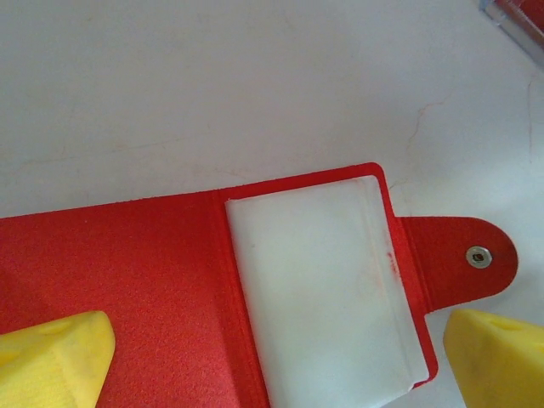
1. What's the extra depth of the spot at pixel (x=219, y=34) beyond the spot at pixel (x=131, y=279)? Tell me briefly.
By about 3.0 cm.
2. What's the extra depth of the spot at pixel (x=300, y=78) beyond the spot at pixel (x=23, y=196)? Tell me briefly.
By about 5.2 cm.
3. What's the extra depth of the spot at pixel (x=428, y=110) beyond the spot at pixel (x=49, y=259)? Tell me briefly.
By about 8.6 cm.
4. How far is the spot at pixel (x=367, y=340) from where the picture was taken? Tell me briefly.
About 15.1 cm.
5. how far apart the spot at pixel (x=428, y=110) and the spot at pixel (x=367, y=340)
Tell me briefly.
The distance is about 13.3 cm.
